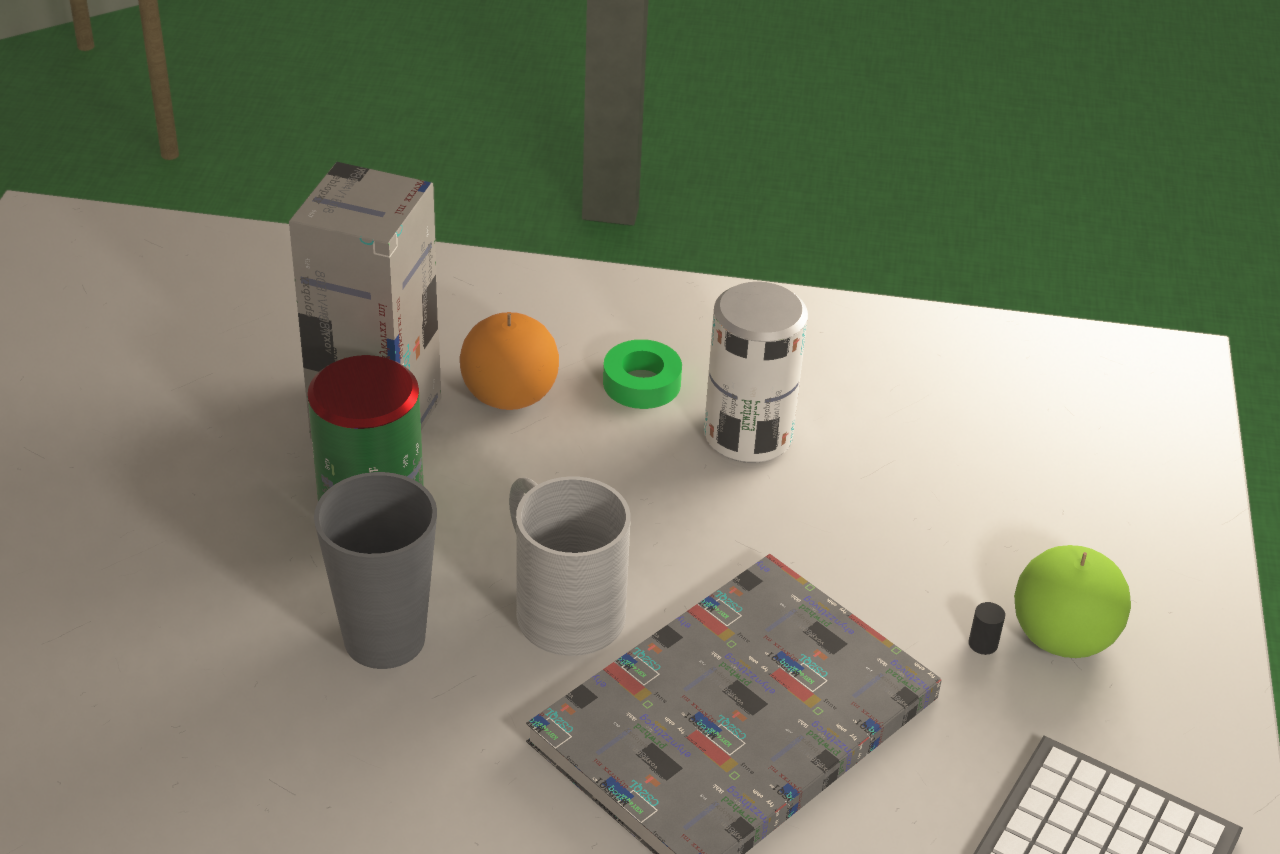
1. Would a 2.9 cm slot accommodate the cup @ (380, 582) widthwise? Return a boolean.
False
2. Estimate the can @ (754, 371)'s real width, not how big it looks in the image. I need it in cm. Use a full sentence.
The span of the can @ (754, 371) from edge to edge is 6 cm.
3. What's the span of the can @ (754, 371) along its longest direction? I need it in cm. Use a full sentence.
The longest side of the can @ (754, 371) is approximately 13 cm.
